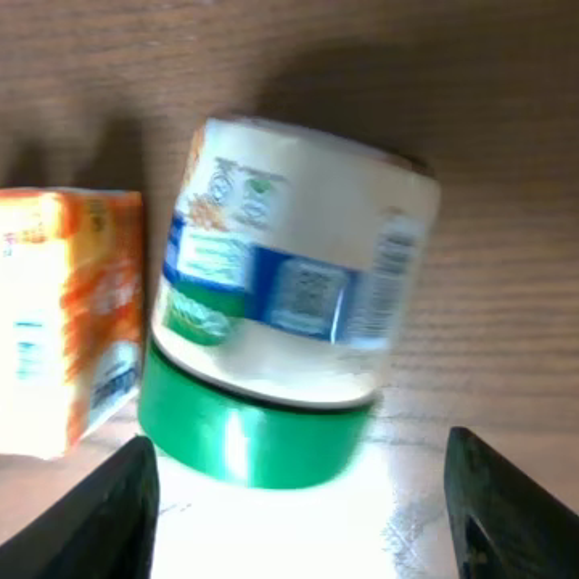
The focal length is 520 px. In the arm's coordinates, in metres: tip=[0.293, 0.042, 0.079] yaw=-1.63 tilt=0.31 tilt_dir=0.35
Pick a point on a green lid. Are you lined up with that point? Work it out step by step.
Green lid: pixel (261, 444)
Where the gripper would land: (306, 419)
Gap right in the image: about -0.011 m
Gap up in the image: about -0.006 m
Image right, in the arm's axes = (cos(yaw), sin(yaw)) = (cos(-1.63), sin(-1.63)) = (-0.059, -0.998)
Image up, in the arm's axes = (-sin(yaw), cos(yaw)) = (0.998, -0.059)
Move = gap right * image right + gap up * image up = -0.011 * (-0.059, -0.998) + (-0.006) * (0.998, -0.059) = (-0.005, 0.011) m
Goal = tip + move = (0.293, 0.042) + (-0.005, 0.011) = (0.288, 0.053) m
Distance to move = sqrt((-0.005)^2 + 0.011^2) = 0.012 m
Lined up (within 0.02 m)? 0.012 < 0.02, so yes
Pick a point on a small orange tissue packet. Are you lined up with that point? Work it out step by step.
Small orange tissue packet: pixel (58, 235)
Where the gripper would land: (306, 419)
Gap right in the image: about -0.067 m
Gap up in the image: about 0.042 m
Image right, in the arm's axes = (cos(yaw), sin(yaw)) = (cos(-1.63), sin(-1.63)) = (-0.059, -0.998)
Image up, in the arm's axes = (-sin(yaw), cos(yaw)) = (0.998, -0.059)
Move = gap right * image right + gap up * image up = -0.067 * (-0.059, -0.998) + 0.042 * (0.998, -0.059) = (0.046, 0.064) m
Goal = tip + move = (0.293, 0.042) + (0.046, 0.064) = (0.339, 0.106) m
Distance to move = sqrt(0.046^2 + 0.064^2) = 0.079 m
Lined up (within 0.02 m)? 0.079 >= 0.02, so no
